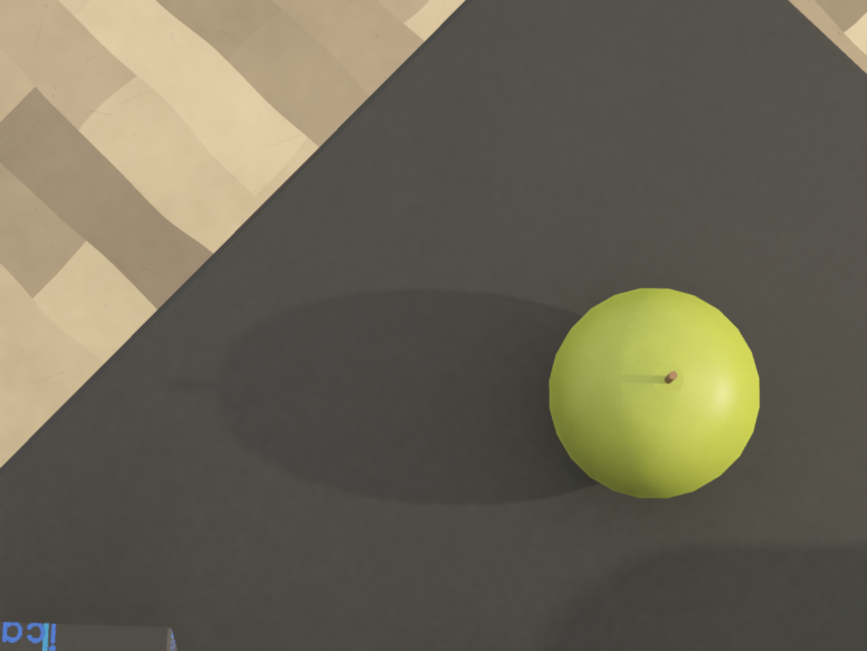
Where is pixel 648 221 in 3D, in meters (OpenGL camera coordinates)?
(0.070, 0.034, -0.984)

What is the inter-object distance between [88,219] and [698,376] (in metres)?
0.90

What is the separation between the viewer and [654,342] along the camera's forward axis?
91.7 cm

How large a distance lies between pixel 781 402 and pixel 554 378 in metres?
0.09

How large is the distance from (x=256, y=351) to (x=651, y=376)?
0.443 feet

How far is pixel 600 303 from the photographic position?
94.3 centimetres

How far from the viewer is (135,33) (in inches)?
70.44

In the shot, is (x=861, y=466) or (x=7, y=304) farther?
(x=7, y=304)

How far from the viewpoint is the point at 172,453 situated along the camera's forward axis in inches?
37.84

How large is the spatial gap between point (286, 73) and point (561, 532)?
0.86m

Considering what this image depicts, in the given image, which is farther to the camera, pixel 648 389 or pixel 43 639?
pixel 648 389

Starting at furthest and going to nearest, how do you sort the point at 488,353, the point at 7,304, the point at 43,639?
the point at 7,304, the point at 488,353, the point at 43,639

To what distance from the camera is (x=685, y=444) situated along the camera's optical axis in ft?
3.01

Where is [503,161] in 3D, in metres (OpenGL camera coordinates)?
(0.023, 0.054, -0.984)

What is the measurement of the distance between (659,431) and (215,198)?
892 millimetres

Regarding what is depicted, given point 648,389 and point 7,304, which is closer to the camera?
point 648,389

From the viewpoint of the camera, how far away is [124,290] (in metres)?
1.76

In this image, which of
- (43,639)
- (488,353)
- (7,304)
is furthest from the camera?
(7,304)

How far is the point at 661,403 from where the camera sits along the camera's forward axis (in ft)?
3.00

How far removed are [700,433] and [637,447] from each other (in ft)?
0.06

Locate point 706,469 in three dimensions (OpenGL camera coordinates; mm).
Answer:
(84, -44, -926)

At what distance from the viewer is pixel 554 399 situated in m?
0.94

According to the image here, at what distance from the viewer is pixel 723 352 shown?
0.92m
